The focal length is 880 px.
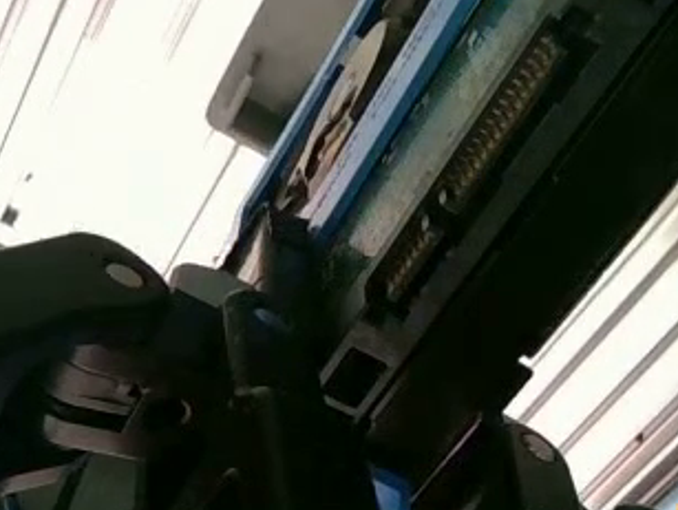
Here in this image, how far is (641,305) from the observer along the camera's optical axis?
564mm

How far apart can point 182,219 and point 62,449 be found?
44.0cm

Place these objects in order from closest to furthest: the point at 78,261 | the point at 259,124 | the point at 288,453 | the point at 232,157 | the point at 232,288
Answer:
1. the point at 288,453
2. the point at 78,261
3. the point at 232,288
4. the point at 259,124
5. the point at 232,157

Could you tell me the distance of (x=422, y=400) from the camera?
12.3 cm

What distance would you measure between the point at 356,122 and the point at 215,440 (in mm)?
94

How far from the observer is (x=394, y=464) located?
127mm

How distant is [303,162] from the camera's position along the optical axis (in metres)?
0.201

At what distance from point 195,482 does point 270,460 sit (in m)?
0.016

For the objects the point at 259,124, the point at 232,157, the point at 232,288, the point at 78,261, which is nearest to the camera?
the point at 78,261

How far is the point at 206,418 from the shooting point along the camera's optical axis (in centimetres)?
11.2

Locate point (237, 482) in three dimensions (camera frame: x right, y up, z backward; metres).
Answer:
(-0.010, -0.023, -0.088)

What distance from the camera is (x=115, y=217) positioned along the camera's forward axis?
53.9 centimetres

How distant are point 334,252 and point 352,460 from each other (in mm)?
60

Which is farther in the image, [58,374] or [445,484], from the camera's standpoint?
[445,484]

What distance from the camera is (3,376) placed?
0.091 meters

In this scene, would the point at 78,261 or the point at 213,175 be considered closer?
the point at 78,261

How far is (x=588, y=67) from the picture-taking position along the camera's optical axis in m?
0.107

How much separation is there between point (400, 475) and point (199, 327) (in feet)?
0.123

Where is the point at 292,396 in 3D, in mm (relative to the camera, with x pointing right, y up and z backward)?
(-5, -16, -99)

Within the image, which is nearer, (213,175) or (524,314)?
(524,314)

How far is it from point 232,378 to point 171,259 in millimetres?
456

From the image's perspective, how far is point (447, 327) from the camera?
4.65 inches

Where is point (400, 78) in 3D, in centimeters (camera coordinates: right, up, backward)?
(1.0, 3.0, -15.4)
